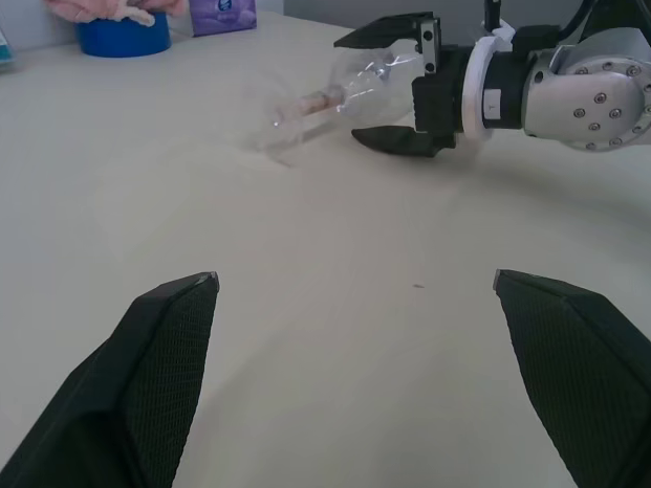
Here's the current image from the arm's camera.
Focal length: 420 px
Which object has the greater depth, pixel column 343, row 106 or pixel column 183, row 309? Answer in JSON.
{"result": "pixel column 343, row 106"}
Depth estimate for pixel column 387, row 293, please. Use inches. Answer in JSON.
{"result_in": 8.3}
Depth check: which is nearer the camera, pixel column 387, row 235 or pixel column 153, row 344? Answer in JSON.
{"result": "pixel column 153, row 344"}
